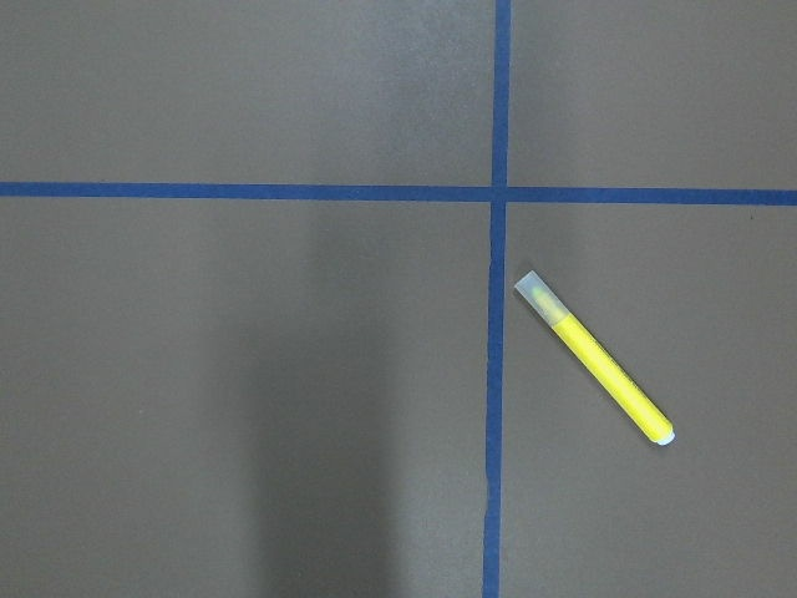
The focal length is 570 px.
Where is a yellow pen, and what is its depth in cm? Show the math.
Pixel: (536, 292)
Edge pixels: (523, 277), (669, 442)
Span in pixels = √((669 − 523)² + (442 − 277)²) = 220 px
True span ≈ 13.3 cm
Depth = focal length × true span / span in pixels = 570 × 13.3 / 220 = 34.5 cm
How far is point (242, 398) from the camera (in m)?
0.377
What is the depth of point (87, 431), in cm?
38.2
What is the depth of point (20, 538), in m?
0.380
